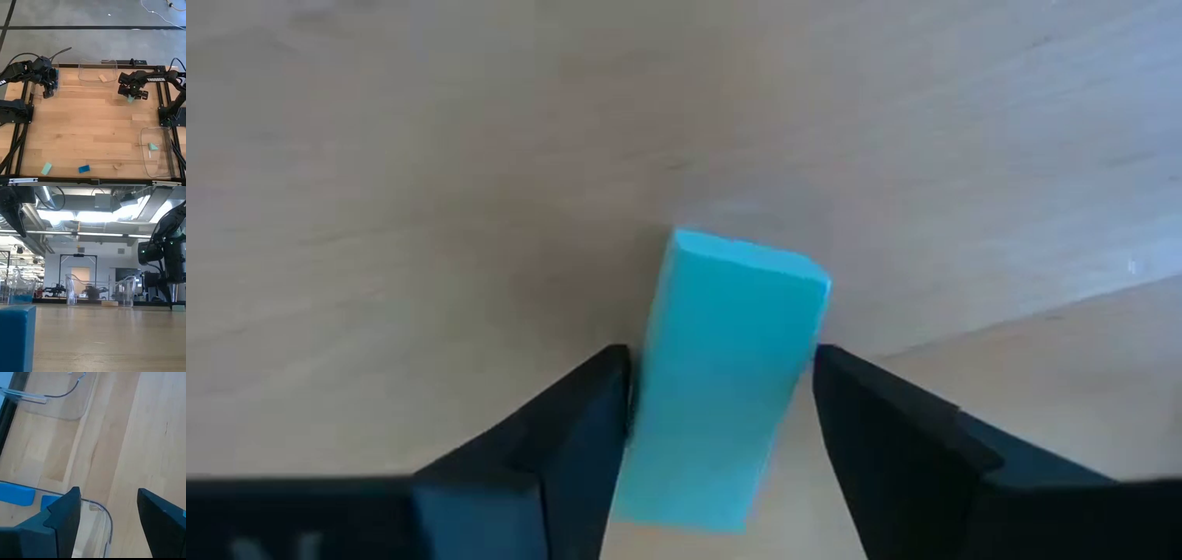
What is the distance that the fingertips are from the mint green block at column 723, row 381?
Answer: 0.5 inches
